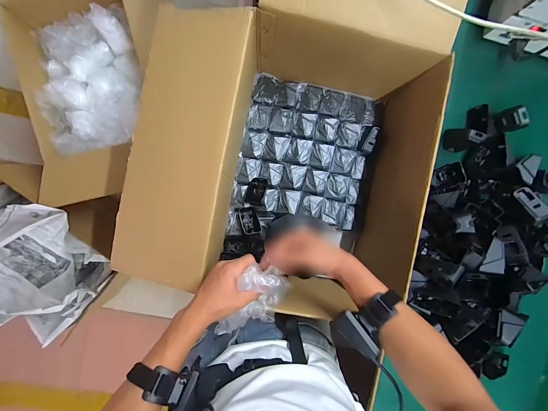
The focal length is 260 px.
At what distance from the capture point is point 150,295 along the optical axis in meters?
1.211

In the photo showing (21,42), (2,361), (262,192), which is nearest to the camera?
(262,192)

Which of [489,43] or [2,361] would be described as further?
[2,361]

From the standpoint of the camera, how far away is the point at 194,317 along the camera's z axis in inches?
14.84

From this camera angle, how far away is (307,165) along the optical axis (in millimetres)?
694

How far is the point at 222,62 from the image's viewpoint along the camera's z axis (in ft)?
1.557

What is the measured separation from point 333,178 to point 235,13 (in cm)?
42.0

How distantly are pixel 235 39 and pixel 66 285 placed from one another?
0.915 metres

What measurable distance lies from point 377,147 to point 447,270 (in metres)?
0.353

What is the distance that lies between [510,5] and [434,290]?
510 millimetres

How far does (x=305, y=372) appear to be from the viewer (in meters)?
0.374

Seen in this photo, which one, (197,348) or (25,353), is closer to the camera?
(197,348)

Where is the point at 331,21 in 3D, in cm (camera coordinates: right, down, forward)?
(9.8, -31.1, 44.6)

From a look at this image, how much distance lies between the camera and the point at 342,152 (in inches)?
27.13

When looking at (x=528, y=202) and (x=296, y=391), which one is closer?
(x=296, y=391)

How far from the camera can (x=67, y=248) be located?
831 mm

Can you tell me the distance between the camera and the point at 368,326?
38.5 centimetres

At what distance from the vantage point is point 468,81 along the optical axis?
1.696 feet

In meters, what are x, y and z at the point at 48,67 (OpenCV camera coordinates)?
(-0.804, -0.493, 0.938)

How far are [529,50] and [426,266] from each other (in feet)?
1.436

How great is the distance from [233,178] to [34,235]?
636 mm

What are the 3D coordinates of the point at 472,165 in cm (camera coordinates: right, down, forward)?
(38.8, -7.8, 51.5)

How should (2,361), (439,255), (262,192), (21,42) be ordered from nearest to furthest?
(439,255)
(262,192)
(21,42)
(2,361)
